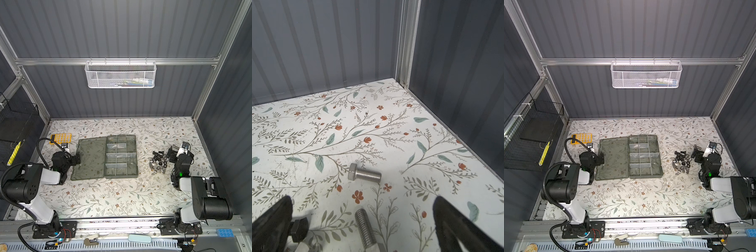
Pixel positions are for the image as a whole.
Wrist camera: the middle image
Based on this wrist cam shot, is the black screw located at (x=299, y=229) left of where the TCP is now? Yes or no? yes
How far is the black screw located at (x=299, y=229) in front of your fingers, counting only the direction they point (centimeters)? Approx. 3.5 centimeters.
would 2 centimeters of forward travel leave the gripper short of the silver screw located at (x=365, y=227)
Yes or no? yes
